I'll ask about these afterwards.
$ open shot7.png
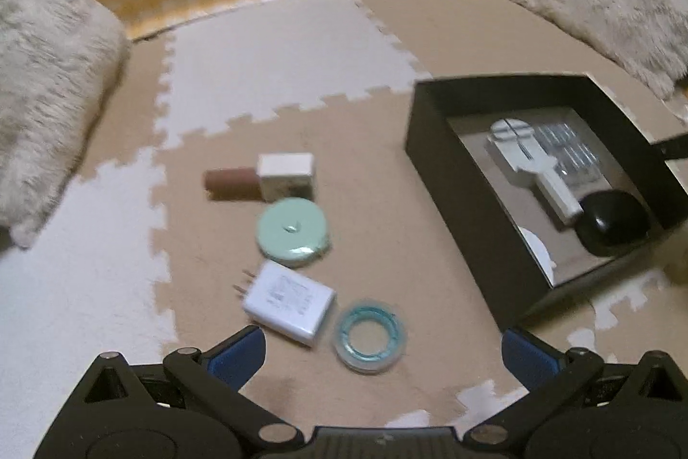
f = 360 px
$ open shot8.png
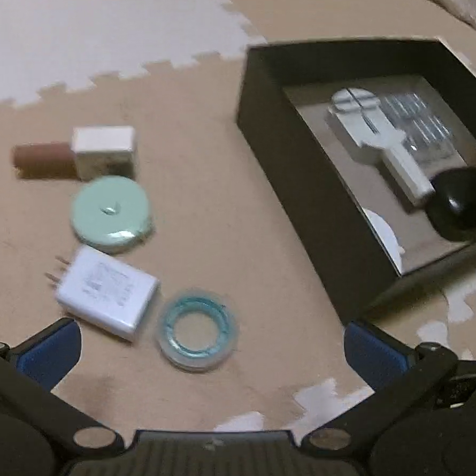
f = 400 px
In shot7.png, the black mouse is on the right.
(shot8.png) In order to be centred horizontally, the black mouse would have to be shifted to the left.
